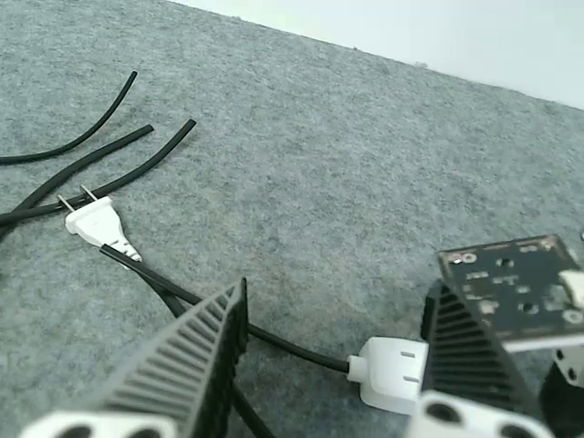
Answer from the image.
(1) Camera distance of the spot at pixel (470, 382)? Report lengths in cm. Round it. Just the number.
Solution: 10
(2) Tell me the distance from the viewpoint to the spot at pixel (362, 412). Report lengths in cm. Round it. Just the number.
Solution: 17
(3) From where this photo was taken, how far away is the spot at pixel (269, 391)? Report lengths in cm. Round it. Just the number.
Solution: 17
(4) Looking at this photo, what's the depth of the spot at pixel (398, 411)? Report lengths in cm. Round it. Just the number.
Solution: 17
(5) Can you see whether the spot at pixel (224, 46) or the spot at pixel (244, 15) is farther from the camera?
Solution: spot at pixel (244, 15)
(6) does the camera sit more than 10 cm from the spot at pixel (141, 166)
Yes or no?
Solution: yes
